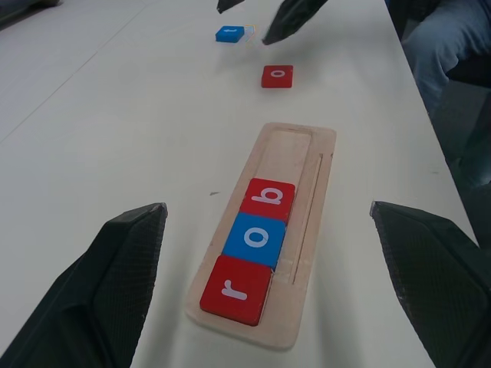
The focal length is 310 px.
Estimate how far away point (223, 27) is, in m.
0.376
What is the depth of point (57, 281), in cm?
6.3
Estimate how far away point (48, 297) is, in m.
0.060
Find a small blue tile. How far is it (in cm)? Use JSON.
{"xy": [255, 241], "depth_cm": 14.8}
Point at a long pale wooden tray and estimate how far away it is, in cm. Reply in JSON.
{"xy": [290, 153], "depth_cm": 20.0}
